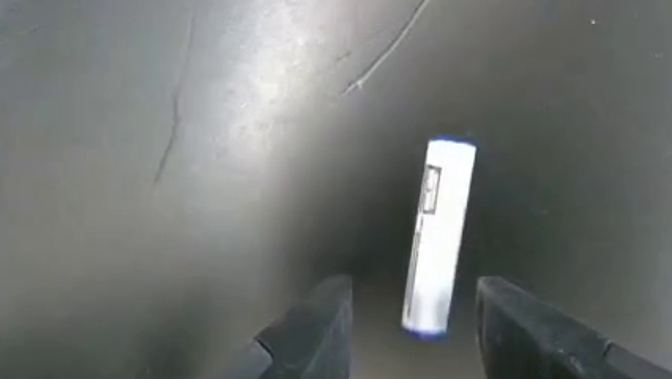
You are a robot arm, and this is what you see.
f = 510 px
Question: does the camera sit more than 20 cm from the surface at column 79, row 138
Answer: No.

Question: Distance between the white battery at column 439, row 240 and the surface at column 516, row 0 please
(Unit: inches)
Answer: Looks like 2.3 in.

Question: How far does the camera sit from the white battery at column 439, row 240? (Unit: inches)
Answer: Roughly 4.8 in from the viewpoint.

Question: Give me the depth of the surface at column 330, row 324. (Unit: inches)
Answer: 3.1 in, roughly.

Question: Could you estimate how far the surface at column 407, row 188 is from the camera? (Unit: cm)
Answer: 12.3 cm or so.

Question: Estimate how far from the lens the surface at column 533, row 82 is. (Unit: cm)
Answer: Roughly 11.7 cm.

